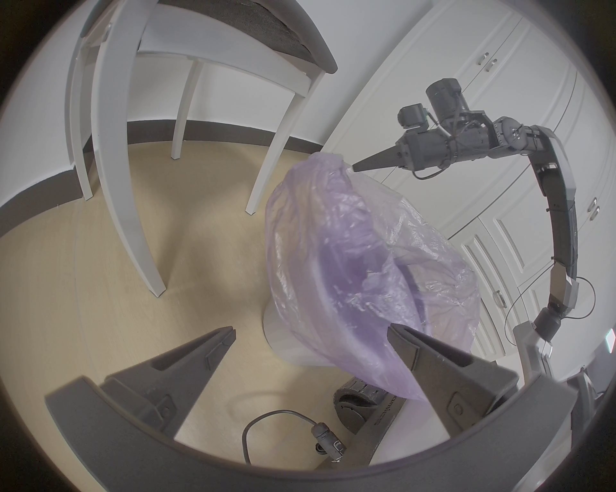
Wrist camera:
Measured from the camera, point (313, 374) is 30.9cm away.
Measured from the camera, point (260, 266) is 40.9cm away.
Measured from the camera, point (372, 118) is 65.4cm away.
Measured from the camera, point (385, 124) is 62.6cm away.
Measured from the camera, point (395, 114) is 58.4cm away.
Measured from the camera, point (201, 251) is 34.7cm away.
